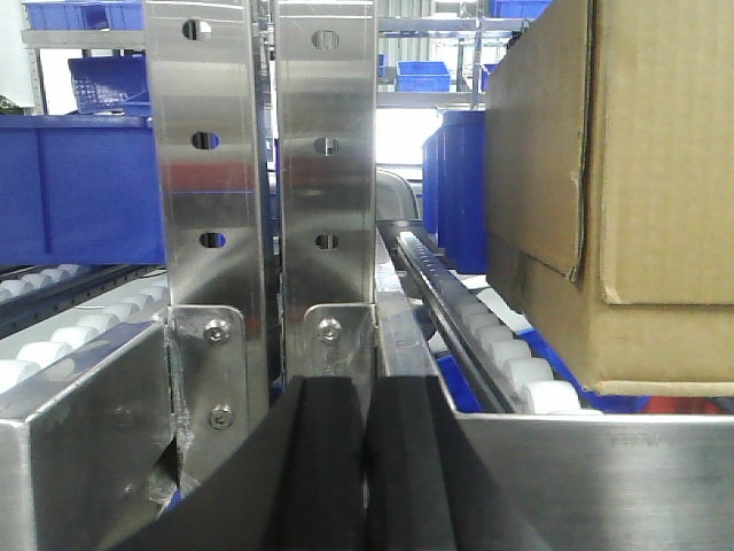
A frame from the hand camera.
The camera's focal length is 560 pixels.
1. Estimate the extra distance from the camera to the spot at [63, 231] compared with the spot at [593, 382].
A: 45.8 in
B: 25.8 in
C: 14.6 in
C
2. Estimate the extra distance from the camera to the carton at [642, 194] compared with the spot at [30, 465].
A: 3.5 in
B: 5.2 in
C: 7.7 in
A
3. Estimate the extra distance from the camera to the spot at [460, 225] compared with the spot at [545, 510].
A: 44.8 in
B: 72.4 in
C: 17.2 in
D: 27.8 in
C
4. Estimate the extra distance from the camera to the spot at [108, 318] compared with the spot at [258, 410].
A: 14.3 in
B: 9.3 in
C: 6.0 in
B
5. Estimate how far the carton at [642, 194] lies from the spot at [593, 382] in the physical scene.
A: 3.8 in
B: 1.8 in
A
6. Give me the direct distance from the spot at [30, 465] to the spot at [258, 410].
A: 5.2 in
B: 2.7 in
A
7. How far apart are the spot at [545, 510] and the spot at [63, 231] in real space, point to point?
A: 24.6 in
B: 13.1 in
A
